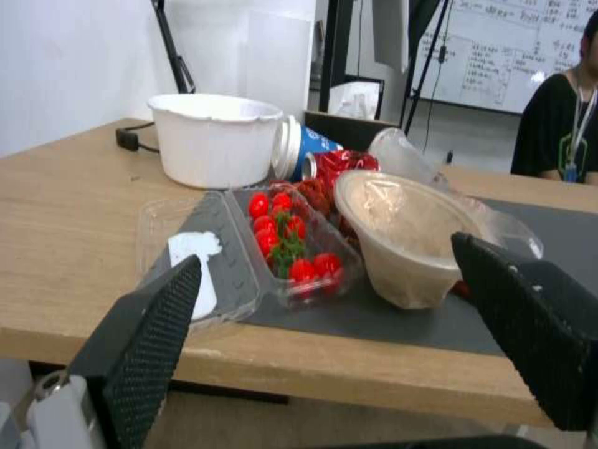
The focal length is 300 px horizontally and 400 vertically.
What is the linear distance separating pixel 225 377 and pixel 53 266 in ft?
0.628

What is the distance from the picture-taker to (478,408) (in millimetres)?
221

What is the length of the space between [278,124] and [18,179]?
1.240 ft

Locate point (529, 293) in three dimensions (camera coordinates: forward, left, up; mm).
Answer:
(78, -59, -12)

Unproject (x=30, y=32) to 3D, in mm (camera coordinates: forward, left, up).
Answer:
(744, 680, 371)

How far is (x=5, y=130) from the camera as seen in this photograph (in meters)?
0.816

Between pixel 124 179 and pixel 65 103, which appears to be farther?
pixel 65 103

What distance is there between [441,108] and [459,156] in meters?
0.415

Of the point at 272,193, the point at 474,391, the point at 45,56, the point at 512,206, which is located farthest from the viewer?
the point at 45,56

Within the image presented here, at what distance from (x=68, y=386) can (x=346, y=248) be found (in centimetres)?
25.1

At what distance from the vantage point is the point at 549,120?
1649 mm

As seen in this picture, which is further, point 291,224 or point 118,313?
point 291,224

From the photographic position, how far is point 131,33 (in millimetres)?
745

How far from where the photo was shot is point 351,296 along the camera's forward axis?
0.294 metres

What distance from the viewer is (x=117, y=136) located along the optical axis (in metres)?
0.595

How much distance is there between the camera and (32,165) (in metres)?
0.466

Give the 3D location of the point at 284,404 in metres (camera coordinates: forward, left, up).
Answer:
(1.093, 0.060, -0.473)

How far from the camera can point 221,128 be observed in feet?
1.407

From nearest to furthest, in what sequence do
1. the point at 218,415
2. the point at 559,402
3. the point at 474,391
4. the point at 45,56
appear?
the point at 559,402
the point at 474,391
the point at 45,56
the point at 218,415

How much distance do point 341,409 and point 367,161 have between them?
0.830 meters

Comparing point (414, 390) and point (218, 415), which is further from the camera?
point (218, 415)

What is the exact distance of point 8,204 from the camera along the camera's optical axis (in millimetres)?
357

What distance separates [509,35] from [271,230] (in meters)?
2.843
